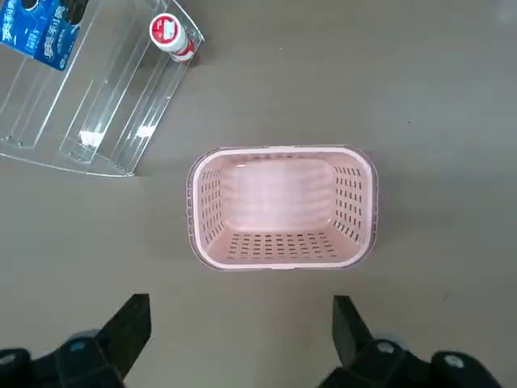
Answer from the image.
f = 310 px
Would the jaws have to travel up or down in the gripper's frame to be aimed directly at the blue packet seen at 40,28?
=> up
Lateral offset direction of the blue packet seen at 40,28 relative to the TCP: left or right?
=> left
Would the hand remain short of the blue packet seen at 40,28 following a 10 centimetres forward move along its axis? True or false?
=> true
